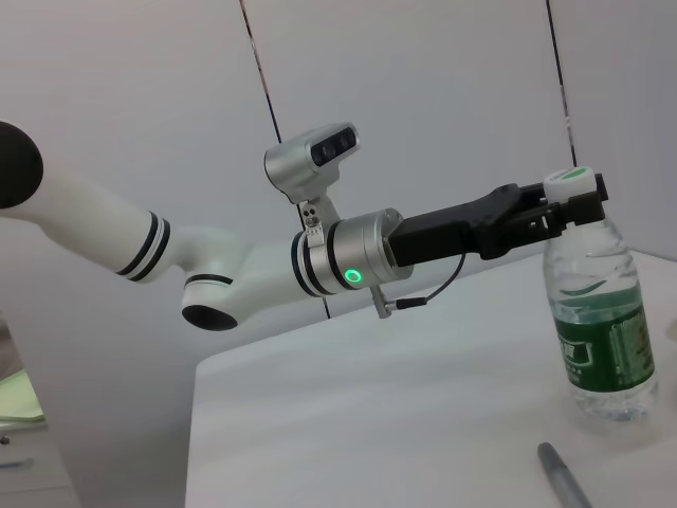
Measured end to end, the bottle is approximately 14.6cm.
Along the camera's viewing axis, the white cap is 44.9cm out.
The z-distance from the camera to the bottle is 44.8cm.
